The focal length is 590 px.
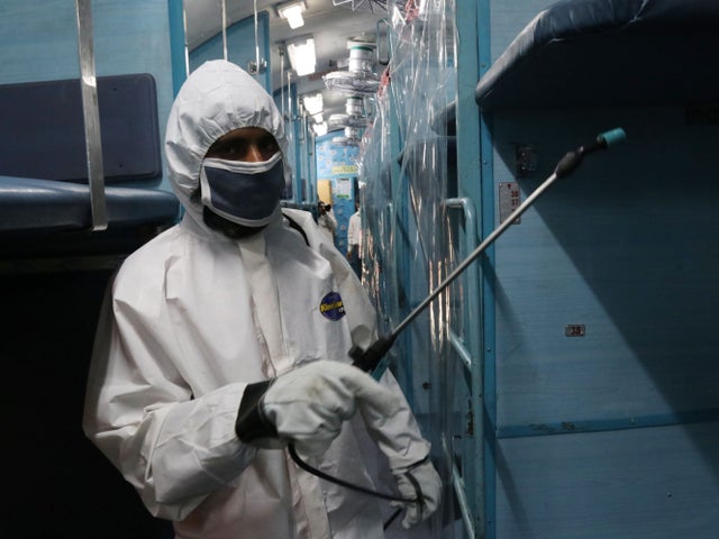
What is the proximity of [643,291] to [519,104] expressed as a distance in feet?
2.36

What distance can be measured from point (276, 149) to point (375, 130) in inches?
119

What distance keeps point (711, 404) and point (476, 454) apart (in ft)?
2.65

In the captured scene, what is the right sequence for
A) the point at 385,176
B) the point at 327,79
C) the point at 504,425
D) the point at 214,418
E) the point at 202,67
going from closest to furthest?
1. the point at 214,418
2. the point at 202,67
3. the point at 504,425
4. the point at 385,176
5. the point at 327,79

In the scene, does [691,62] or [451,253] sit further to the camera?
[451,253]

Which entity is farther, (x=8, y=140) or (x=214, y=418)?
(x=8, y=140)

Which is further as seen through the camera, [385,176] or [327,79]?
[327,79]

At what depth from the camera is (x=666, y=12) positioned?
104cm

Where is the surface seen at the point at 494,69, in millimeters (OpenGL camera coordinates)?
(352, 521, -1535)

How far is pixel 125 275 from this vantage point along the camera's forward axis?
1.35 metres

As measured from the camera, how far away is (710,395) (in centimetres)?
193

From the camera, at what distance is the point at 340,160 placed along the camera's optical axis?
14.6m

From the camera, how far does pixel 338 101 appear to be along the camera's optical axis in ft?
39.7

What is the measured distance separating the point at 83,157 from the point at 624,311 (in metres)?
1.94

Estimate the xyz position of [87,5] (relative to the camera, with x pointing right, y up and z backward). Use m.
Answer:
(-0.53, 0.52, -1.16)

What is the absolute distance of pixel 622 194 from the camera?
1.87 meters

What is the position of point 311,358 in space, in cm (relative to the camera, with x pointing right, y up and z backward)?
(-12, -22, -147)

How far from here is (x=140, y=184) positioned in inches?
86.8

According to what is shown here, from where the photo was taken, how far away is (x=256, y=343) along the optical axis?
4.54ft

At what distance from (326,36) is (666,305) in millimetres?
6914

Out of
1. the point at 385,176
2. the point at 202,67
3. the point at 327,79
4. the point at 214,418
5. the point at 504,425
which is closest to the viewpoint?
the point at 214,418

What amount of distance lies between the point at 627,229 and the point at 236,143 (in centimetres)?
124

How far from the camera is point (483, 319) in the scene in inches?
74.2
